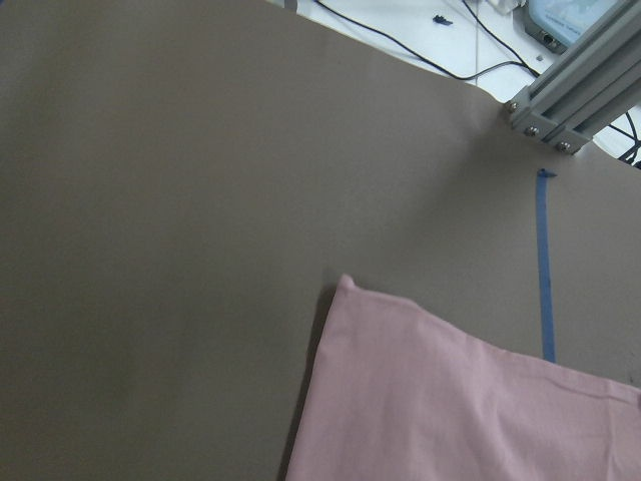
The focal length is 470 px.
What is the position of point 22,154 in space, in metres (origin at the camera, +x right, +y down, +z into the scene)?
(-0.158, -0.047, 0.246)

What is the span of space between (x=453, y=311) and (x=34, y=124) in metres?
0.267

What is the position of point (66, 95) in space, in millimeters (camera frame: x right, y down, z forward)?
(-147, -85, 269)

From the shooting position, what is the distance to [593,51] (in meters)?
0.311

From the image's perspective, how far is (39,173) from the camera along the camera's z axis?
0.802ft

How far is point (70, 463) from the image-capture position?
0.197 m

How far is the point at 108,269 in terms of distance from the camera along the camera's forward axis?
23.6cm

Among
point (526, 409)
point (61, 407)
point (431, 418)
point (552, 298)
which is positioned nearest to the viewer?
point (61, 407)

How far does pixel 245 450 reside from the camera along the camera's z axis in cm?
22.2

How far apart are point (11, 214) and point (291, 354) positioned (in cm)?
15.8

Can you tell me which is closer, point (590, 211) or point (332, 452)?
point (332, 452)

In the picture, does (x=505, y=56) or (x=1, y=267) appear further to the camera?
(x=505, y=56)

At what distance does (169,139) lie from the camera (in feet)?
0.917

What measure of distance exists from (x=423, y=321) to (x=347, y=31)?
1.276 feet

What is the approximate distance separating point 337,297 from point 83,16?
24.0 cm

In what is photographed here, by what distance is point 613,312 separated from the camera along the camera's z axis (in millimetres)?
343

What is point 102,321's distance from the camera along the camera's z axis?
22.5 cm

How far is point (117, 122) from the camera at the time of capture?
10.72 inches

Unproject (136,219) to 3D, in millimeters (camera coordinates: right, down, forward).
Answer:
(-100, -13, 252)

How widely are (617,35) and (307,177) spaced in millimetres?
219

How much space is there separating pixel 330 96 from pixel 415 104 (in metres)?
0.072

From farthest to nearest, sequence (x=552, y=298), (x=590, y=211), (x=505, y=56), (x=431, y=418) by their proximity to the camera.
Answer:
(x=505, y=56)
(x=590, y=211)
(x=552, y=298)
(x=431, y=418)

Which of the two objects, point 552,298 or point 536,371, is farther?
point 552,298
